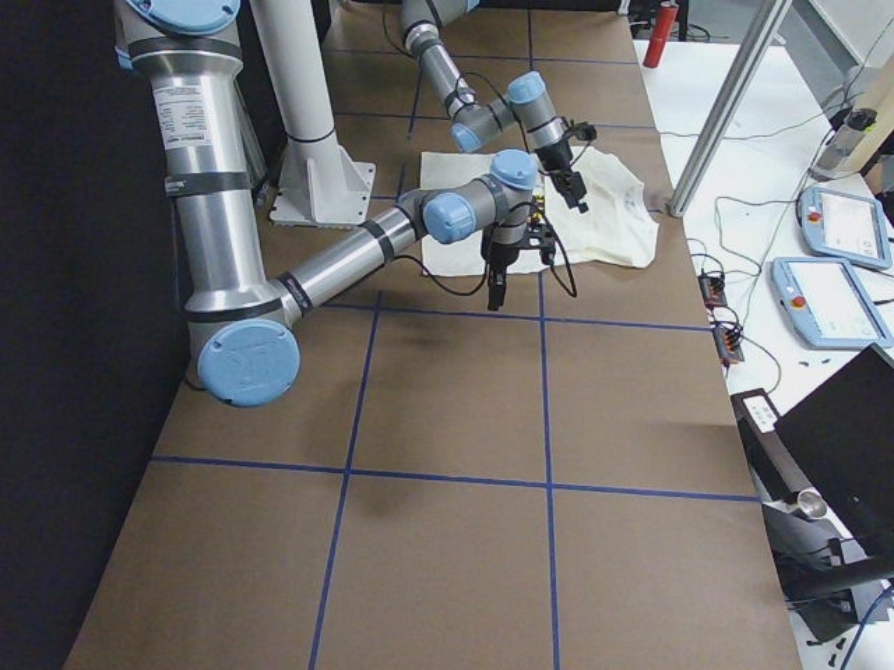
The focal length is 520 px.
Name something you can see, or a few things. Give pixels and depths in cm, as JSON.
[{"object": "black monitor", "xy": [841, 434], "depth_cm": 86.5}, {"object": "silver metal cup", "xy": [810, 500], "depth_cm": 106.8}, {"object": "far small orange electronics box", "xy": [711, 286], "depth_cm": 138.0}, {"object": "aluminium frame post", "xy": [760, 35], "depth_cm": 103.8}, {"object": "red cylinder bottle", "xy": [667, 20], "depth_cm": 194.6}]
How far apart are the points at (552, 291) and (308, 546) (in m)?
0.792
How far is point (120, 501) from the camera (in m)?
1.023
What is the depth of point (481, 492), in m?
0.997
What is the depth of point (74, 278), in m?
0.852
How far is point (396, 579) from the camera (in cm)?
90.8
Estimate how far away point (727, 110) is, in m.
1.165
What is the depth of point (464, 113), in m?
1.229
